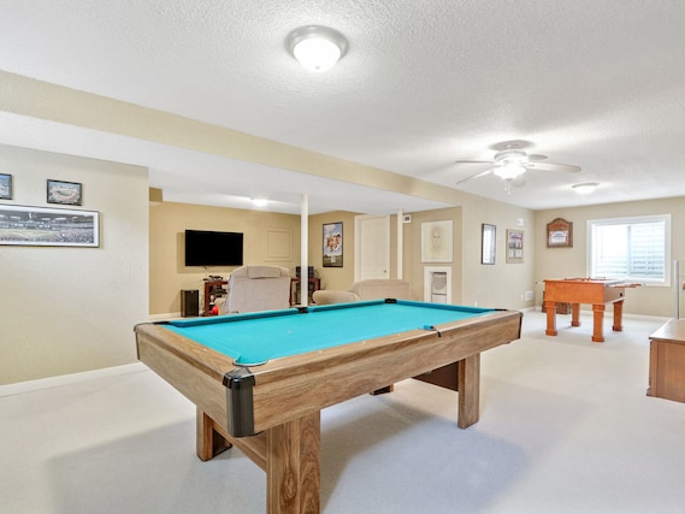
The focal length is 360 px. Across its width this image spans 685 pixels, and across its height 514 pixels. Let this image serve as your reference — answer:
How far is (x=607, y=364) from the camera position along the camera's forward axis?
3.76 meters

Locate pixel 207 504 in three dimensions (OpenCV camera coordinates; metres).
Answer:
(-0.60, 1.11, 1.58)

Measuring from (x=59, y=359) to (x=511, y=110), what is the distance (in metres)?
4.20

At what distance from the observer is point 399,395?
2.91 meters

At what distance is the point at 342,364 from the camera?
133cm

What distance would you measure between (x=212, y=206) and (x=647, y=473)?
6.96 meters

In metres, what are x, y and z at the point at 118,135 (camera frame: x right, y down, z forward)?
(-1.65, -0.89, 2.57)

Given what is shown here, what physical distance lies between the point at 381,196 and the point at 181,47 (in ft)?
11.8

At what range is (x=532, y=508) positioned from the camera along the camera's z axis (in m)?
1.59

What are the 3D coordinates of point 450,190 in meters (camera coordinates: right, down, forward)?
(1.71, -1.05, 5.73)

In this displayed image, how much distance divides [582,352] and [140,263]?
4.94 meters

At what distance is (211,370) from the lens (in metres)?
1.15

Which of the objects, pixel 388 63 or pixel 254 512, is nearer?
pixel 254 512

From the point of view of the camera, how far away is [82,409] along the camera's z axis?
2.52 meters

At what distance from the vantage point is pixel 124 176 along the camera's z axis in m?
3.32

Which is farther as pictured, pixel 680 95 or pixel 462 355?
pixel 680 95

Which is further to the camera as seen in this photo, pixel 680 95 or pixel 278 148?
pixel 278 148

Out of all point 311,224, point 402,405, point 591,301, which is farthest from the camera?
point 311,224

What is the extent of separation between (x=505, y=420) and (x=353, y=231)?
5440mm

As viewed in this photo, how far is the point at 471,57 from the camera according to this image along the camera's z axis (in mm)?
2036

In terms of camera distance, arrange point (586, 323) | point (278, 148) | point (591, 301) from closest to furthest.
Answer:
point (278, 148) → point (591, 301) → point (586, 323)

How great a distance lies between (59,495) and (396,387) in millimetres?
2301

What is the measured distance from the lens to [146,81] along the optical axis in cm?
228
